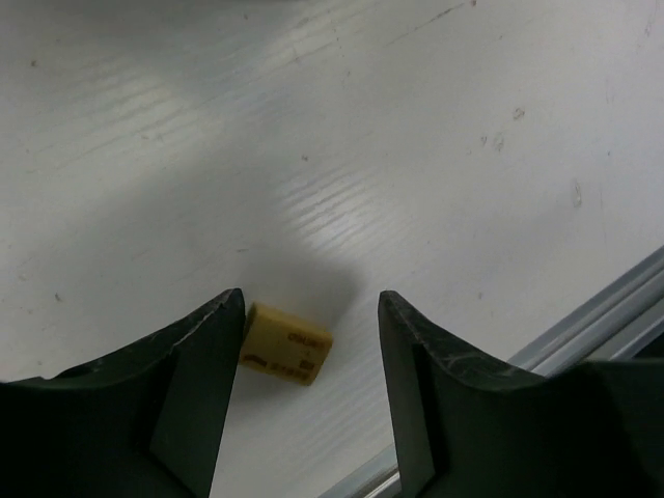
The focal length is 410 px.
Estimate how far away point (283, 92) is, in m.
0.142
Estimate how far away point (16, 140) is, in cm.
12.1
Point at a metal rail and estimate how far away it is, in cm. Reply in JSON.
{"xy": [607, 311], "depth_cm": 21.8}
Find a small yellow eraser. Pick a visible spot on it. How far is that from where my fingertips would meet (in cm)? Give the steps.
Where the fingertips would meet: pixel (309, 298), depth: about 14.9 cm
Small yellow eraser: pixel (286, 343), depth: about 15.4 cm
Forward = object depth - fingertip depth = 15.4 - 14.9 = 0.5 cm
Right of the fingertips: about -0.9 cm
Down from the fingertips: about 1.8 cm
Total distance = sqrt(forward^2 + right^2 + down^2) = sqrt(0.5^2 + (-0.9)^2 + 1.8^2) = 2.1 cm
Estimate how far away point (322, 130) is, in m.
0.149
